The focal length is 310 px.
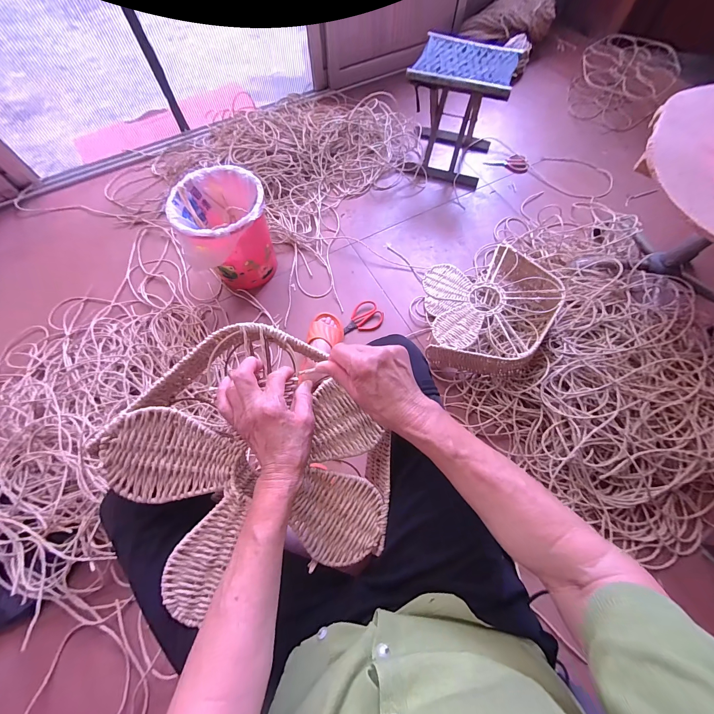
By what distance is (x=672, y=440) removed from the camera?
2.200ft

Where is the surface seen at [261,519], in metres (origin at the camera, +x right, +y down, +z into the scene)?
(-0.095, 0.163, 0.310)

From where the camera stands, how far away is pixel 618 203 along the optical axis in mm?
1100

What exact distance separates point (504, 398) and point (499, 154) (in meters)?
0.96

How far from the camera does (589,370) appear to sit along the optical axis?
746 millimetres

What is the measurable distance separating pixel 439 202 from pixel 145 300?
1.05 m

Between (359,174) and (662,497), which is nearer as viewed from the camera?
(662,497)

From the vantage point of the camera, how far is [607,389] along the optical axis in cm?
71.2

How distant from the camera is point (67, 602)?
64.1 centimetres

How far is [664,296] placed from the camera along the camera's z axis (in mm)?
801

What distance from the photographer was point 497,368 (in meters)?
0.81

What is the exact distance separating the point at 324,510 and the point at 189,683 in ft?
0.62

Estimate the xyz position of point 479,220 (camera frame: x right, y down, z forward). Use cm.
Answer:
(42.5, -47.3, 107.3)

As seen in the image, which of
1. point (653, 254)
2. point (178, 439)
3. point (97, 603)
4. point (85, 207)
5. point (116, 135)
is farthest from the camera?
point (116, 135)

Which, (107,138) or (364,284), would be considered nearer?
(364,284)

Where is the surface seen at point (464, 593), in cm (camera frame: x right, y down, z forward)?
(12.0, 26.4, 34.4)

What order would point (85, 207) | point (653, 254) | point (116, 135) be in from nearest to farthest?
1. point (653, 254)
2. point (85, 207)
3. point (116, 135)

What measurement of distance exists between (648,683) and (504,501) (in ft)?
0.44

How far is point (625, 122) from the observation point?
1.18 metres

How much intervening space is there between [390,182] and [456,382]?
30.70 inches

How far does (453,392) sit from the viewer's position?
0.85 meters

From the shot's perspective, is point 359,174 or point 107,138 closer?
point 359,174

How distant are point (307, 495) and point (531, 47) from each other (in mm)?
1860
